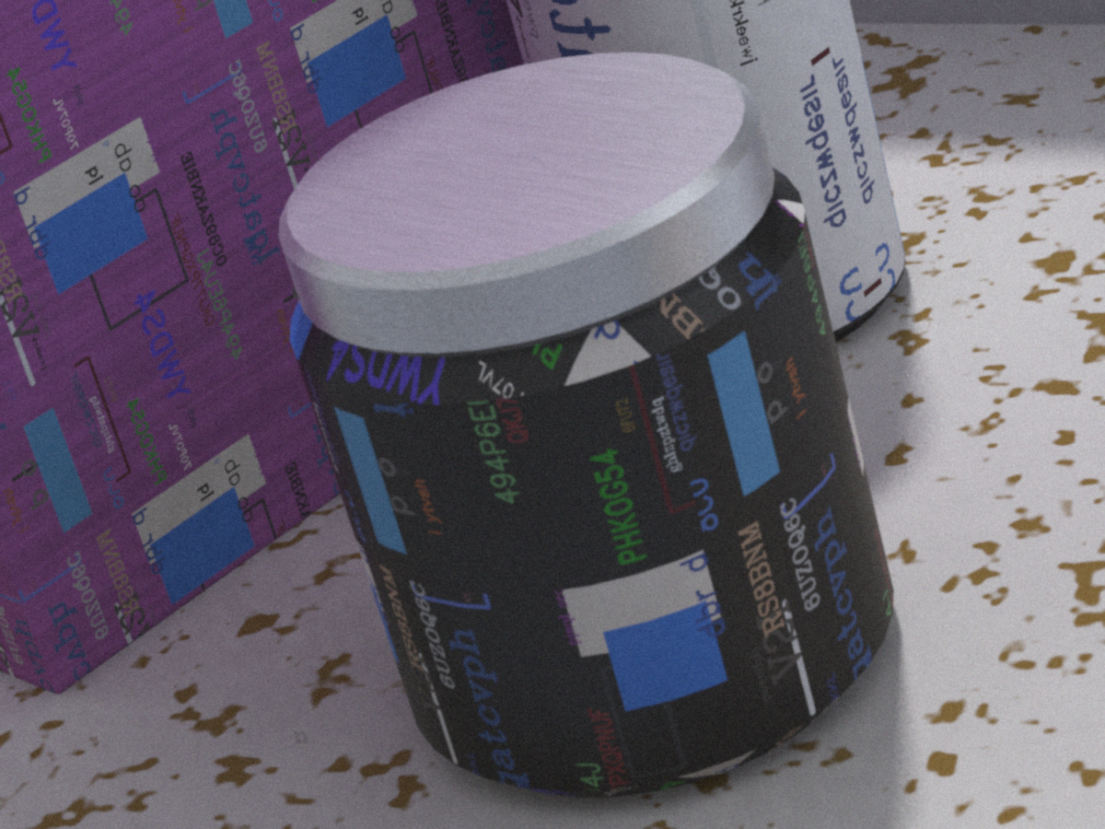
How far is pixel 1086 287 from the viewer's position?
0.622m

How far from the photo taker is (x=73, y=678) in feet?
1.919

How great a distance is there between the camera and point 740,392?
1.573 ft

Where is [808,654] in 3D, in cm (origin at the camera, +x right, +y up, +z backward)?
(4.1, -3.9, -50.2)

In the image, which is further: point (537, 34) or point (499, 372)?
point (537, 34)

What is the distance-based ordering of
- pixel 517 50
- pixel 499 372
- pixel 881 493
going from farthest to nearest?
pixel 517 50 → pixel 881 493 → pixel 499 372

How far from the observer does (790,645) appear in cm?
49.9

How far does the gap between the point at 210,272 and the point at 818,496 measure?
0.485ft

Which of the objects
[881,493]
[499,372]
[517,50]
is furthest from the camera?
[517,50]

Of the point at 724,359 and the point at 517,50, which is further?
the point at 517,50

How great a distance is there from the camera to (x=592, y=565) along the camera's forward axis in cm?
48.2

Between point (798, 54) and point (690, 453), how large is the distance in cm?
14.4

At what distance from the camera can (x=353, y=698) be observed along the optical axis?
558 millimetres

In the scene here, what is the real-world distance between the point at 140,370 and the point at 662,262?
0.149m

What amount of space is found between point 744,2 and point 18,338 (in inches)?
5.89

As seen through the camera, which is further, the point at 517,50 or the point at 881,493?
the point at 517,50

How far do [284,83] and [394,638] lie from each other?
0.129m

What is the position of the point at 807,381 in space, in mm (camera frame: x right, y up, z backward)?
(40, 5, -492)

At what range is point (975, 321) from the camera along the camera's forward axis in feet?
2.041

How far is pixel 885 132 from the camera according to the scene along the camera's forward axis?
71.0 centimetres

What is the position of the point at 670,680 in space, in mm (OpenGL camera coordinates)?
(19, -42, -493)

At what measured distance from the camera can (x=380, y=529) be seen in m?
0.498

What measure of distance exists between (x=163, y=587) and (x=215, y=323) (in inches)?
2.03
